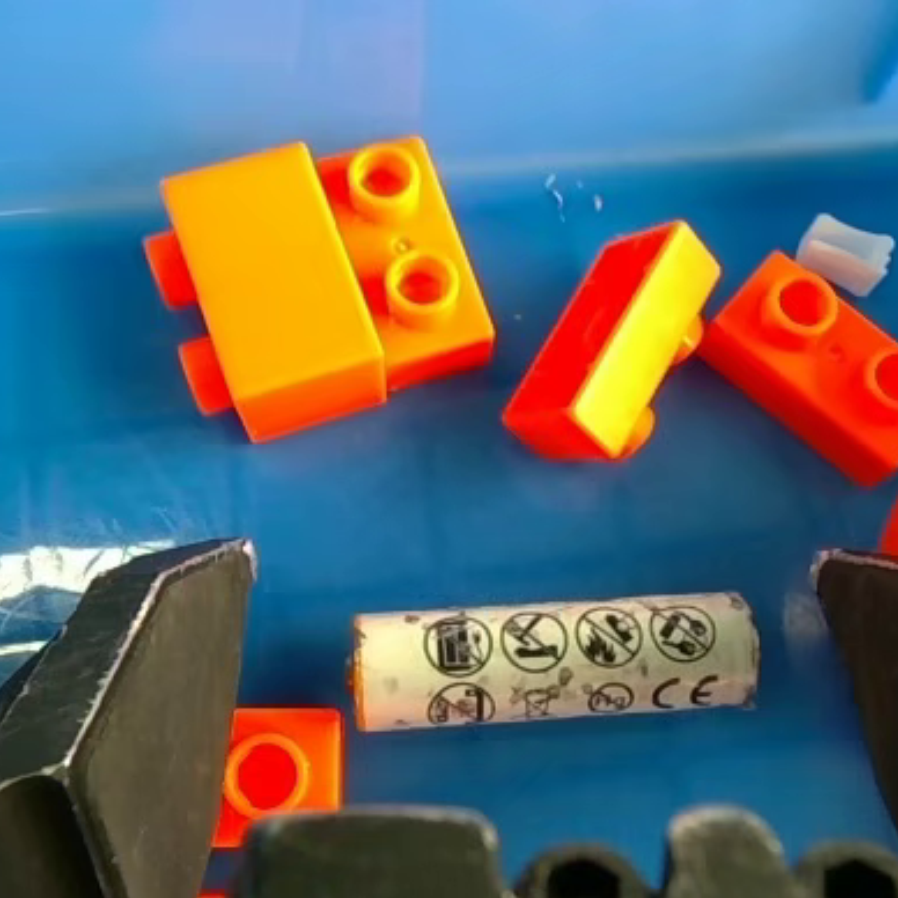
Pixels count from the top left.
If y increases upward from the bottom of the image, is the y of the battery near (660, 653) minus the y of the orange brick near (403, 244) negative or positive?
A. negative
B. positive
A. negative
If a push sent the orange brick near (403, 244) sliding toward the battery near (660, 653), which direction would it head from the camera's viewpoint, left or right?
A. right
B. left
A. right
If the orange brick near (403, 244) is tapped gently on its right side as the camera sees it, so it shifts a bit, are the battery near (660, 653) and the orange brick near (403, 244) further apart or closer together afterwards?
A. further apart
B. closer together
A. further apart
